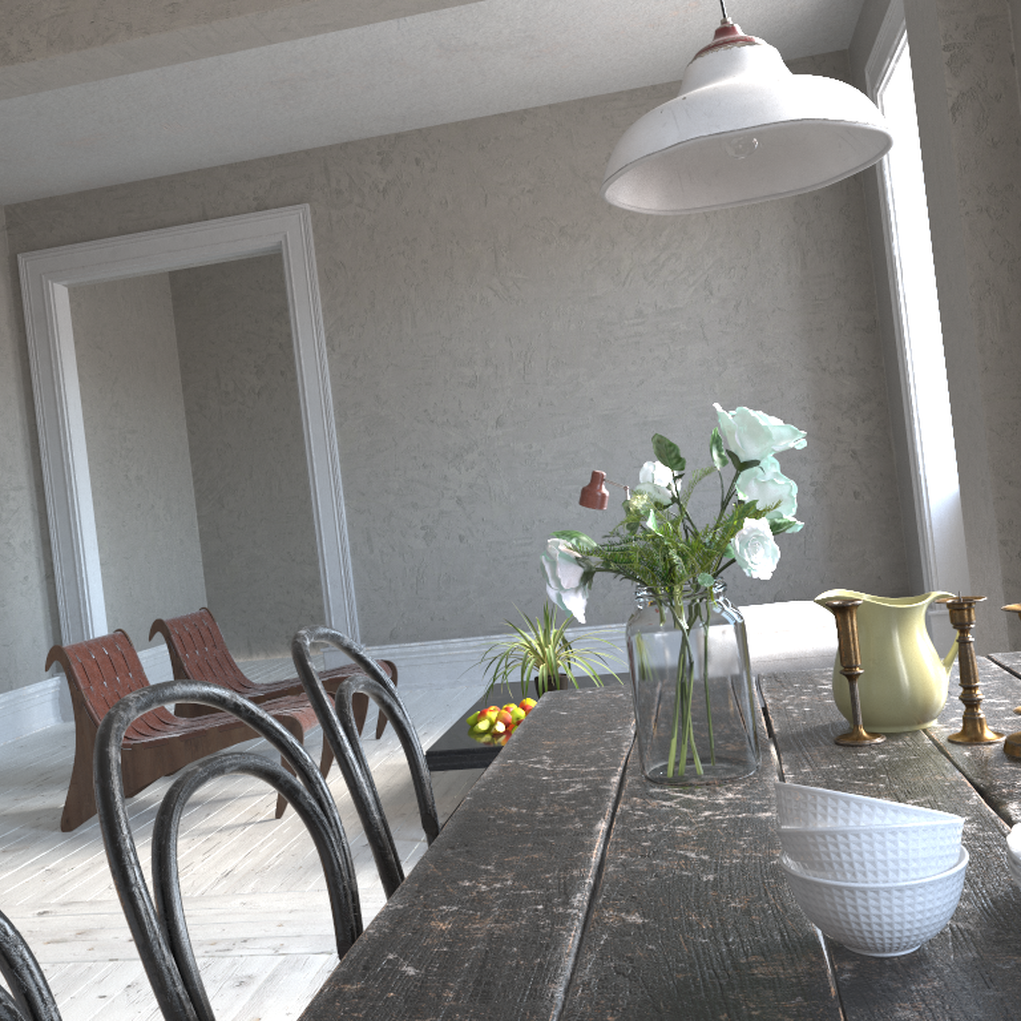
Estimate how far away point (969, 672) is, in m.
1.314
